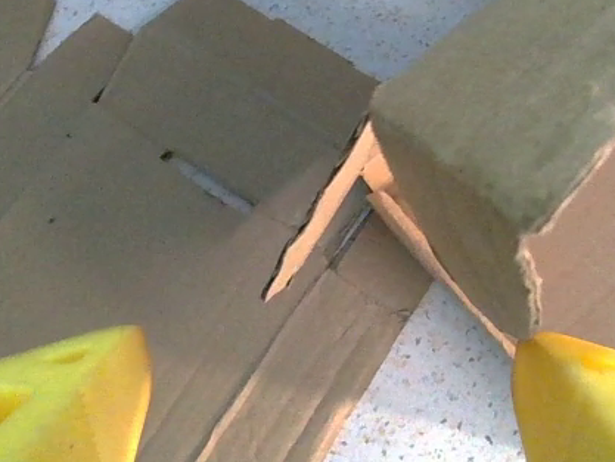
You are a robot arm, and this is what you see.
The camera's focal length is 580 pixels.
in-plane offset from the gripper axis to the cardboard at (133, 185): 10.8cm to the left, 8.7cm down
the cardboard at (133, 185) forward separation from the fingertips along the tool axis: 20.3cm
